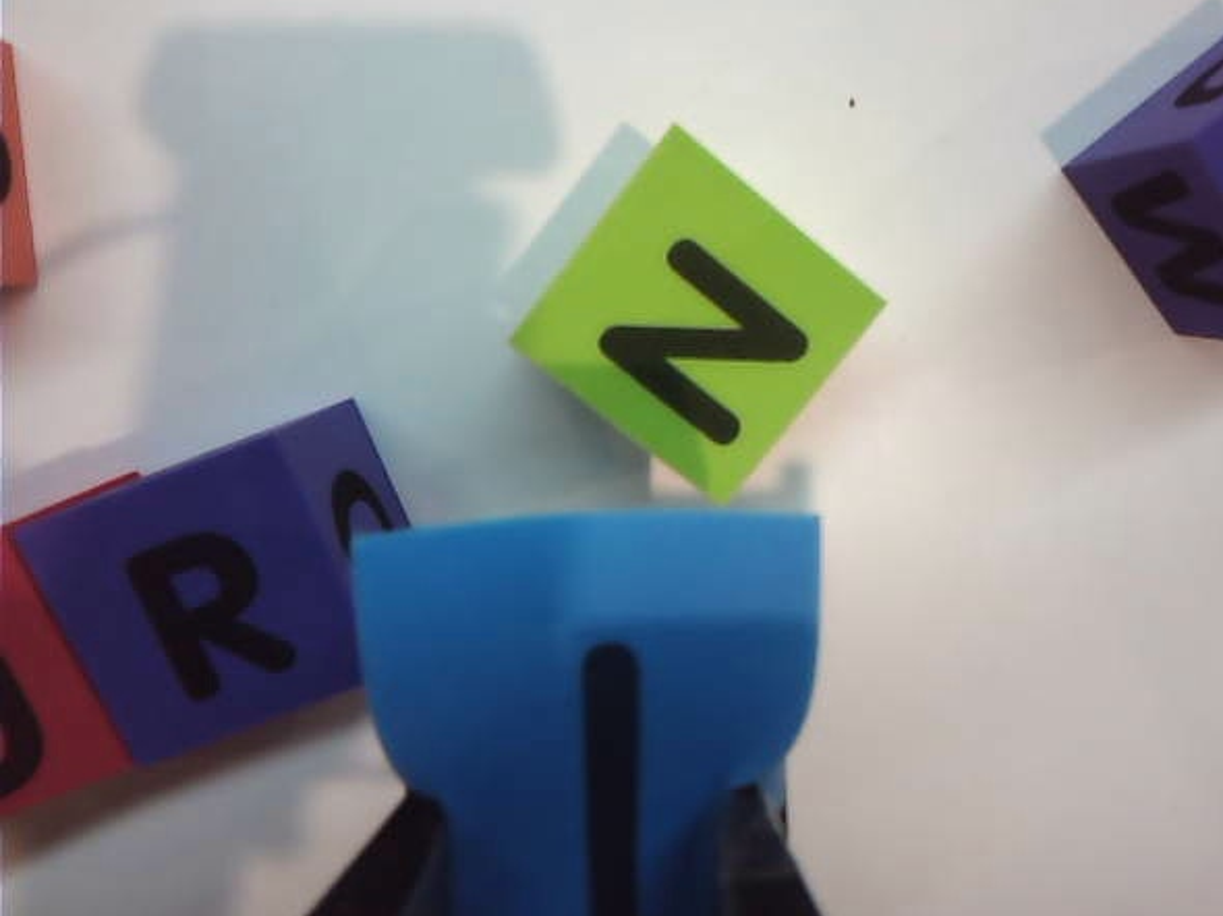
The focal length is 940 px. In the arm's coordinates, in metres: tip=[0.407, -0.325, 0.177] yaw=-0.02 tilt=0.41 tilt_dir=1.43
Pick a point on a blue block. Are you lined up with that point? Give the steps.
Blue block: at (583, 674)
Spot straight below the gripper: (590, 791)
Offset right in the image ≈ -0.001 m
Offset up in the image ≈ 0.011 m
Image right, in the arm's axes = (cos(yaw), sin(yaw)) = (cos(-0.02), sin(-0.02)) = (1.000, -0.020)
Image up, in the arm's axes = (-sin(yaw), cos(yaw)) = (0.020, 1.000)
Move = offset right × image right + offset up × image up = -0.001 × (1.000, -0.020) + 0.011 × (0.020, 1.000) = (-0.001, 0.011) m
Goal = tip + move = (0.407, -0.325) + (-0.001, 0.011) = (0.406, -0.314) m
Distance to move = √((-0.001)² + 0.011²) = 0.011 m
Lined up (within 0.02 m)? 0.011 < 0.02, so yes
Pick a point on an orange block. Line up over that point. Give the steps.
Orange block: at (15, 243)
Spot straight below the gripper: (590, 791)
Offset right in the image ≈ -0.127 m
Offset up in the image ≈ 0.063 m
Image right, in the arm's axes = (cos(yaw), sin(yaw)) = (cos(-0.02), sin(-0.02)) = (1.000, -0.020)
Image up, in the arm's axes = (-sin(yaw), cos(yaw)) = (0.020, 1.000)
Move = offset right × image right + offset up × image up = -0.127 × (1.000, -0.020) + 0.063 × (0.020, 1.000) = (-0.126, 0.066) m
Goal = tip + move = (0.407, -0.325) + (-0.126, 0.066) = (0.281, -0.259) m
Distance to move = √((-0.126)² + 0.066²) = 0.142 m
Lined up already (within 0.02 m)? 0.142 ≥ 0.02, so no
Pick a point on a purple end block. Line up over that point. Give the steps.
Purple end block: at (195, 585)
Spot straight below the gripper: (590, 791)
Offset right in the image ≈ -0.075 m
Offset up in the image ≈ -0.001 m
Image right, in the arm's axes = (cos(yaw), sin(yaw)) = (cos(-0.02), sin(-0.02)) = (1.000, -0.020)
Image up, in the arm's axes = (-sin(yaw), cos(yaw)) = (0.020, 1.000)
Move = offset right × image right + offset up × image up = -0.075 × (1.000, -0.020) + (-0.001) × (0.020, 1.000) = (-0.075, 0.001) m
Goal = tip + move = (0.407, -0.325) + (-0.075, 0.001) = (0.332, -0.324) m
Distance to move = √((-0.075)² + 0.001²) = 0.075 m
Lined up already (within 0.02 m)? 0.075 ≥ 0.02, so no
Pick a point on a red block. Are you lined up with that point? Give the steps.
Red block: at (63, 745)
Spot straight below the gripper: (590, 791)
Offset right in the image ≈ -0.100 m
Offset up in the image ≈ -0.031 m (measured in the arm's xy plane; from this camera angle, the point appears above the landing spot)
Image right, in the arm's axes = (cos(yaw), sin(yaw)) = (cos(-0.02), sin(-0.02)) = (1.000, -0.020)
Image up, in the arm's axes = (-sin(yaw), cos(yaw)) = (0.020, 1.000)
Move = offset right × image right + offset up × image up = -0.100 × (1.000, -0.020) + (-0.031) × (0.020, 1.000) = (-0.101, -0.029) m
Goal = tip + move = (0.407, -0.325) + (-0.101, -0.029) = (0.306, -0.354) m
Distance to move = √((-0.101)² + (-0.029)²) = 0.105 m
Lined up (within 0.02 m)? 0.105 ≥ 0.02, so no
